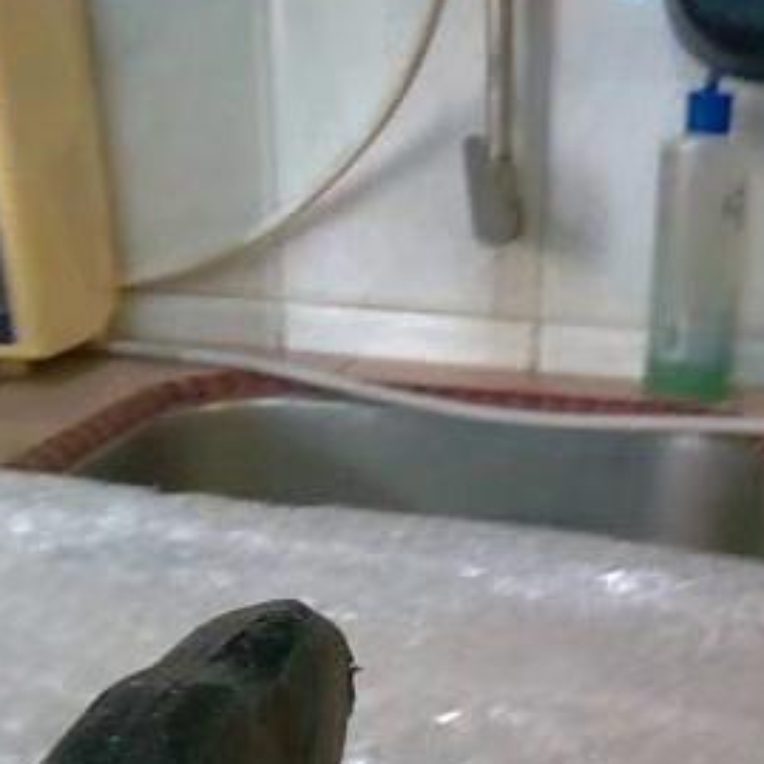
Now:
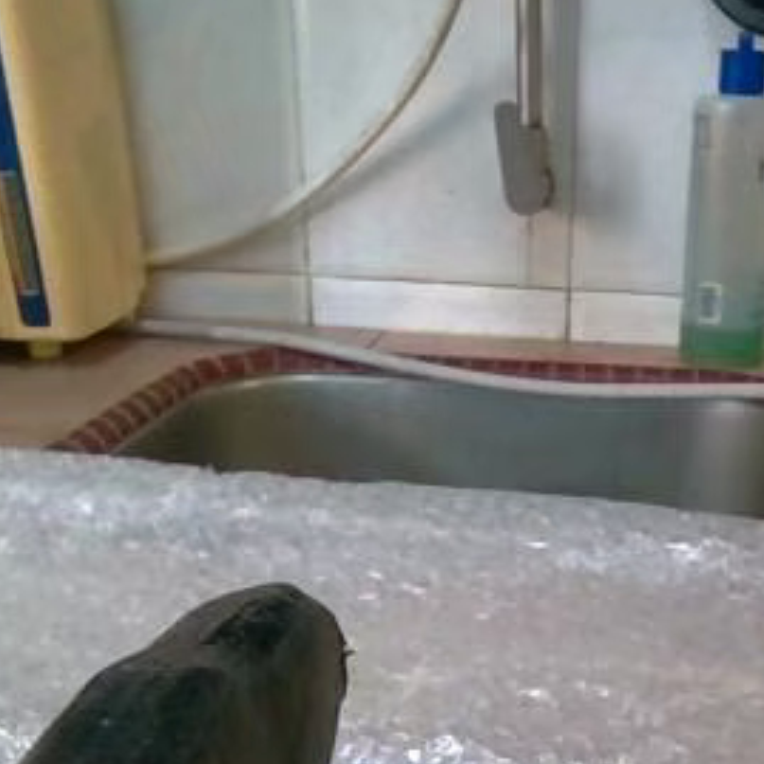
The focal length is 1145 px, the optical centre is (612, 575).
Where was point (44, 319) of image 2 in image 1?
[10, 337]
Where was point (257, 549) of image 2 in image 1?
[192, 572]
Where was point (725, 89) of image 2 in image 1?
[691, 129]
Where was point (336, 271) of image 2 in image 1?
[307, 297]
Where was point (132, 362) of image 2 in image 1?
[96, 382]
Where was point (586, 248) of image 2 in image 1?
[554, 281]
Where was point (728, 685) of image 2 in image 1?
[646, 715]
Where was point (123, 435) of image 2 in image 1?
[82, 454]
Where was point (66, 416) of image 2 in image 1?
[24, 433]
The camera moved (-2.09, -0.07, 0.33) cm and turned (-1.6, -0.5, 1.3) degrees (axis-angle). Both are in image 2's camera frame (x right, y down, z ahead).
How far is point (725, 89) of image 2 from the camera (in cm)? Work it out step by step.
In image 1: (691, 129)
Lens distortion: small
Corrected for the turn = (691, 129) rotated by (1.6, 0.5, -1.3) degrees = (691, 90)
Parallax in x = 691 - 725 = -34 px
Pixels from centre = 691 - 612 = 79 px
Depth = (focal length * move right - pixels from centre * move ahead) / parallax = (1145 * (-2.09) - 79 * 0.33) / (-34) = (-2393.05 - 26.07) / (-34) = -2419.12 / (-34) = 71.2 cm
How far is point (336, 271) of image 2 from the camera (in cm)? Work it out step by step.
In image 1: (307, 297)
Lens distortion: small
Corrected for the turn = (307, 297) rotated by (1.6, 0.5, -1.3) degrees = (309, 271)
Parallax in x = 309 - 336 = -27 px
Pixels from centre = 309 - 612 = -303 px
Depth = (focal length * move right - pixels from centre * move ahead) / parallax = (1145 * (-2.09) - (-303) * 0.33) / (-27) = (-2393.05 - (-99.99)) / (-27) = -2293.06 / (-27) = 84.9 cm
